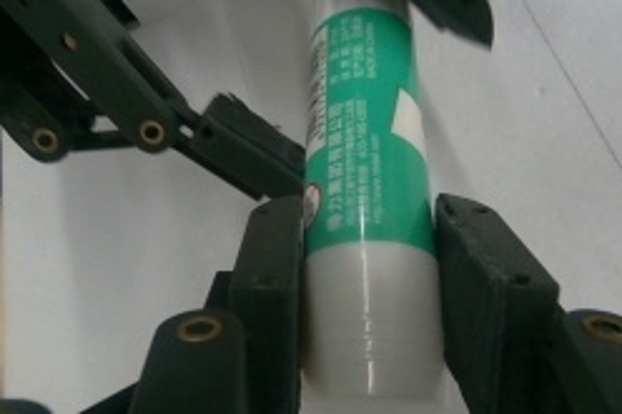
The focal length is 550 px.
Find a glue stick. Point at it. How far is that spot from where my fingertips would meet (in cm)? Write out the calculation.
Where the fingertips would meet: pixel (363, 241), depth: about 11.2 cm
Glue stick: pixel (374, 329), depth: about 7.3 cm
Ahead = object depth - fingertip depth = 7.3 - 11.2 = -3.9 cm
Right of the fingertips: about -0.1 cm
Down from the fingertips: about 1.0 cm
Distance = sqrt(ahead^2 + right^2 + down^2) = sqrt((-3.9)^2 + (-0.1)^2 + 1.0^2) = 4.0 cm
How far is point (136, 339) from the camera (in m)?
0.17
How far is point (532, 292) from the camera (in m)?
0.07
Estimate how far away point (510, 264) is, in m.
0.07
